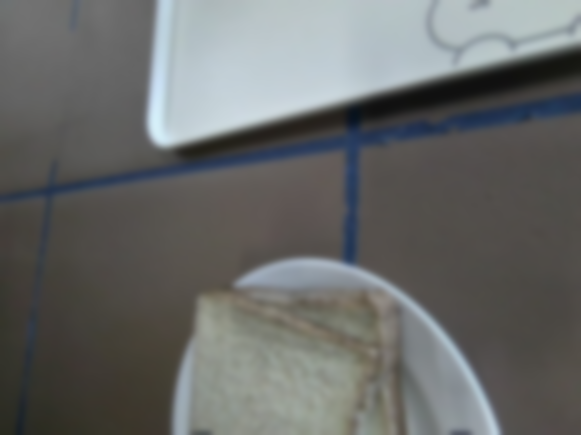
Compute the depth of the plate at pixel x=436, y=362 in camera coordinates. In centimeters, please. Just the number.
19.2
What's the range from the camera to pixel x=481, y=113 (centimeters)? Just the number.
22.5
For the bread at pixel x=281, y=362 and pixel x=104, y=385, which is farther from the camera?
pixel x=104, y=385
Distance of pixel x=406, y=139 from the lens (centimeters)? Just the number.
24.8
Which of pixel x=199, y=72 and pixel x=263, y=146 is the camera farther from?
pixel x=199, y=72
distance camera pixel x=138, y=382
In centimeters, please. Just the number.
35.4
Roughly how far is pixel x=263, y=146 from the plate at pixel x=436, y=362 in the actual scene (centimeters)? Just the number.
19.1
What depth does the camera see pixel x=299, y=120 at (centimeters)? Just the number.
29.7
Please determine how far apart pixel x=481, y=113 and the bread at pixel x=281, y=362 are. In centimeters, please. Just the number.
16.6
